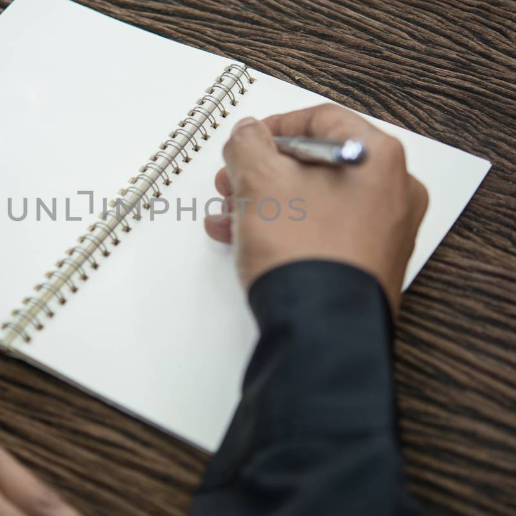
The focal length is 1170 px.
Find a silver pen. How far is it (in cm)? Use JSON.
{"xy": [323, 150], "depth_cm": 56.0}
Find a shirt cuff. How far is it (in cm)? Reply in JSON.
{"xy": [321, 351], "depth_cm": 51.9}
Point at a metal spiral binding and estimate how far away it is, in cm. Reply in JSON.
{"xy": [128, 203], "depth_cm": 61.8}
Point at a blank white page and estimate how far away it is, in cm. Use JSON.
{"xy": [197, 296], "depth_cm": 58.9}
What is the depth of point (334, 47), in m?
0.69
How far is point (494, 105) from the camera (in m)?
0.66
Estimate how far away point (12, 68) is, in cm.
68.1
